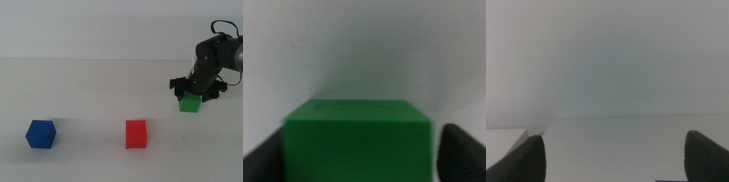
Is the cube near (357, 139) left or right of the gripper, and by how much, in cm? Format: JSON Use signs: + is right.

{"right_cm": -0.4}

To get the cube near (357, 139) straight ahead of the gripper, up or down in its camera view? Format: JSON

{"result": "up"}

